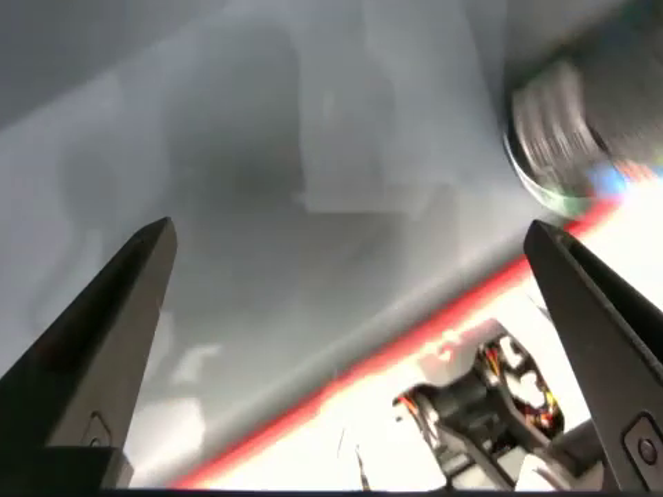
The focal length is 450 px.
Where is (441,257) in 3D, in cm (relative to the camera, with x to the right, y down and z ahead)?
(4.3, 0.4, 18.0)

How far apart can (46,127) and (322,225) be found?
0.365 ft

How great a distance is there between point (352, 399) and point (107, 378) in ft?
0.369

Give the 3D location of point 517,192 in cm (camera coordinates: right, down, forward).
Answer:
(7.4, -2.2, 18.4)

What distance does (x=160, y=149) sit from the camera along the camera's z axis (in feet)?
0.568

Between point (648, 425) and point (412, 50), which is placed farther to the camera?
point (412, 50)

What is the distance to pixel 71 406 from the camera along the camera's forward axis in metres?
0.071

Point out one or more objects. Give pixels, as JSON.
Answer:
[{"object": "blurred can", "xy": [626, 112]}]

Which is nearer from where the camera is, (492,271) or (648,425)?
(648,425)

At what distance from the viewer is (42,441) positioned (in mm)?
64

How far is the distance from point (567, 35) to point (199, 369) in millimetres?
200

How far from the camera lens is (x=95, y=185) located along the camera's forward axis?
0.558ft

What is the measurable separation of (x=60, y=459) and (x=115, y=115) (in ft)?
0.472

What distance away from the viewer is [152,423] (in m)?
0.166

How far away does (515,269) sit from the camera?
7.26 inches

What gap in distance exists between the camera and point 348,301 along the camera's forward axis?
17.5 centimetres

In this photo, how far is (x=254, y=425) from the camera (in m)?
0.169
